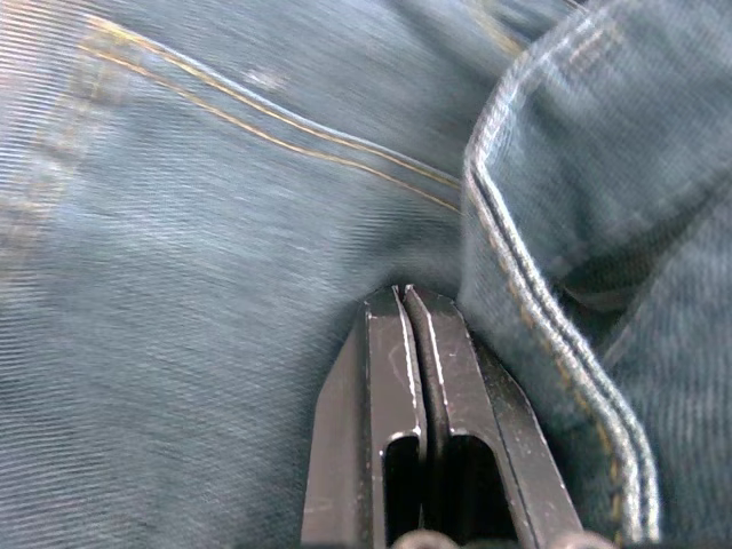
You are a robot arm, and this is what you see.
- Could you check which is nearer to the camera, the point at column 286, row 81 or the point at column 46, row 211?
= point at column 46, row 211
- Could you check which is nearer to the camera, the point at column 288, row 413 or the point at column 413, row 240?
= point at column 288, row 413
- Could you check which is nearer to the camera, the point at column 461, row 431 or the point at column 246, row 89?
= point at column 461, row 431
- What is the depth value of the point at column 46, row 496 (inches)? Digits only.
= 2.7
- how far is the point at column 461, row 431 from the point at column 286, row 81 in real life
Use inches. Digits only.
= 3.5
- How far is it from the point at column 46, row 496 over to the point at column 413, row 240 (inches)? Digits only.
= 3.2
